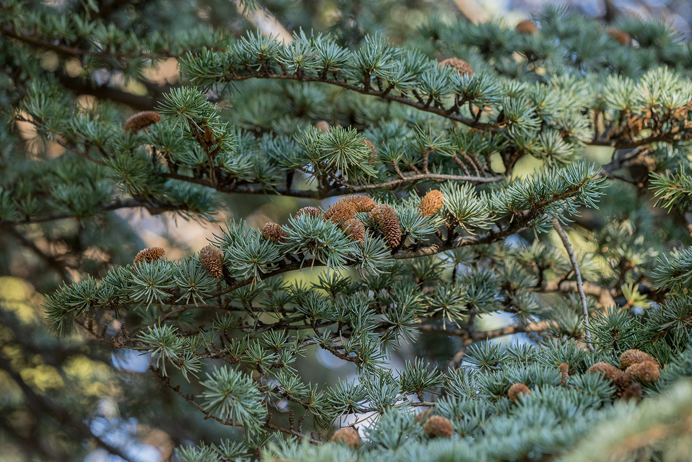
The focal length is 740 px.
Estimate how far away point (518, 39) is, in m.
1.147
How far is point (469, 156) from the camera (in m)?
0.885
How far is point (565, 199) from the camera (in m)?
0.742
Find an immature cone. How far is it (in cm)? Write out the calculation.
Pixel: (387, 224)
Edge pixels: (379, 205), (398, 244)
Apparent size = sqrt((398 - 379)^2 + (244 - 205)^2) = 43 px
Actual size: about 4.3 cm
Distance = focal length * actual size / apparent size = 740 * 4.3 / 43 = 74.0 cm
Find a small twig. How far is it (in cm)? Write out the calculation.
Pixel: (577, 281)
Edge pixels: (555, 218), (593, 350)
Apparent size = sqrt((593 - 555)^2 + (350 - 218)^2) = 137 px
Actual size: about 15.5 cm
Distance = focal length * actual size / apparent size = 740 * 15.5 / 137 = 83.7 cm
